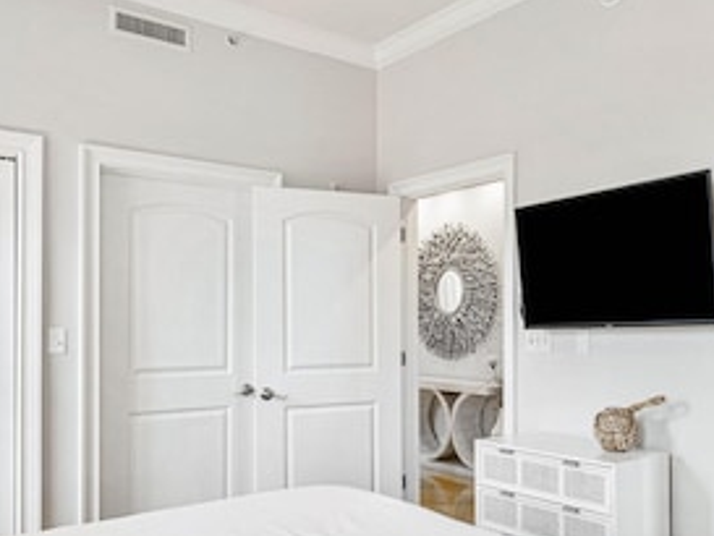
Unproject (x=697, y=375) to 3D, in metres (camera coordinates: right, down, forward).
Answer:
(1.29, 0.41, 2.64)

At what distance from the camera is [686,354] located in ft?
8.83

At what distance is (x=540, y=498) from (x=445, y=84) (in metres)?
2.20

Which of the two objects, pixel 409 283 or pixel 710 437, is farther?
pixel 409 283

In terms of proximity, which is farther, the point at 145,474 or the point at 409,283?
the point at 409,283

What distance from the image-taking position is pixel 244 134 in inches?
156

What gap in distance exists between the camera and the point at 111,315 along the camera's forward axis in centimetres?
359

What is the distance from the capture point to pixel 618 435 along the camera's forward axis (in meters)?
2.69

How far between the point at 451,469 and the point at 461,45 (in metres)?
3.39

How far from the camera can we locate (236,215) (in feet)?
13.1

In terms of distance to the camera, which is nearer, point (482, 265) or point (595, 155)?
point (595, 155)

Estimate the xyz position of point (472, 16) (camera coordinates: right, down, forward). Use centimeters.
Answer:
(60, -124, 381)

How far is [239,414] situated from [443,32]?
7.40 ft

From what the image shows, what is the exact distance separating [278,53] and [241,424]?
6.43 ft

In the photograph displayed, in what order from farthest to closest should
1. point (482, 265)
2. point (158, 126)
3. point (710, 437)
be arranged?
1. point (482, 265)
2. point (158, 126)
3. point (710, 437)

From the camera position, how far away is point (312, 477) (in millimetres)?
3858

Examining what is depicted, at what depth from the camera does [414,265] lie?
427 centimetres

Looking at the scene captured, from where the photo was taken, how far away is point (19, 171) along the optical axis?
11.0 feet

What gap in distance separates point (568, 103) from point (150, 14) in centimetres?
200

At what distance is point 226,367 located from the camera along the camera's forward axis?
3.84 m

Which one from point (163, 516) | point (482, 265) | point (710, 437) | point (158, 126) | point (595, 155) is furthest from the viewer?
point (482, 265)

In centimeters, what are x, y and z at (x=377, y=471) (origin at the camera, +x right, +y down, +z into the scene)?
(13, 114, 402)

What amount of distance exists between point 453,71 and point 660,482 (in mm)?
2320
